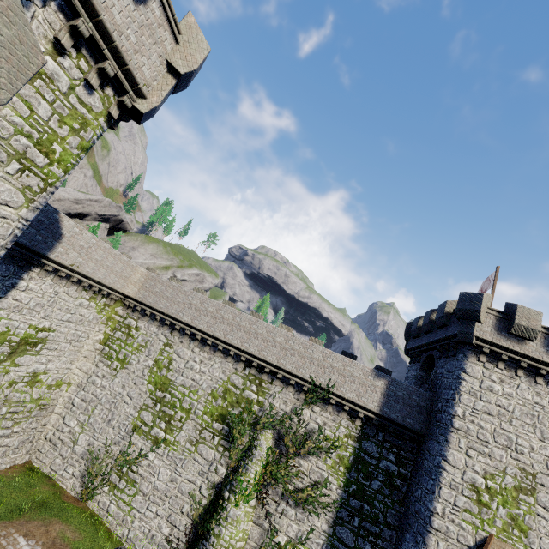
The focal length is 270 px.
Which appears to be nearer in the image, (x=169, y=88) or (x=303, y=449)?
(x=169, y=88)

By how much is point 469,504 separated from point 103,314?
2683cm

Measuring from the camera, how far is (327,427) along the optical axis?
18.7 m

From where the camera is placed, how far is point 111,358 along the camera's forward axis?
22016 mm

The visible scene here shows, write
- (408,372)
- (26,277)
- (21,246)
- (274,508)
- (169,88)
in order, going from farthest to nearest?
(408,372) > (274,508) > (26,277) > (21,246) > (169,88)

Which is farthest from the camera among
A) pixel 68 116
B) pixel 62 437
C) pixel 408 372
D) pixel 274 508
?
pixel 408 372

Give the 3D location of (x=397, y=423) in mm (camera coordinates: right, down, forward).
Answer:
(8023, 9700, 17891)

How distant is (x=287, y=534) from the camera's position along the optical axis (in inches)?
663

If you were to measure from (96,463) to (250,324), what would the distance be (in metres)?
14.3

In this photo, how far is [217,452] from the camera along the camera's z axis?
18.8m

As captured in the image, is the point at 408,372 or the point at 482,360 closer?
the point at 482,360

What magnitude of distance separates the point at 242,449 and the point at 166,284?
13.8 metres

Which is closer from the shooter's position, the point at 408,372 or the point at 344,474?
the point at 344,474

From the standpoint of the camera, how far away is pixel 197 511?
1766 centimetres

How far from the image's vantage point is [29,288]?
646 inches

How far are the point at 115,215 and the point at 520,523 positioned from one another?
6869 centimetres

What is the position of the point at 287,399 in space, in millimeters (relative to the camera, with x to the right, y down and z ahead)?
(948, 8902, 19578)

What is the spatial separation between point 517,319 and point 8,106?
933 inches

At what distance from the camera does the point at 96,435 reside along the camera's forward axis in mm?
20047

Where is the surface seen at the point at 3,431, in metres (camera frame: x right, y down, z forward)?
(-16.99, 9.88, 17.23)

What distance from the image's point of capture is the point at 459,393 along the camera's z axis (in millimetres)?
16047

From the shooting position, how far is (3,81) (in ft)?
15.6

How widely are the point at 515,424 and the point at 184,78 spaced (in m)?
23.3
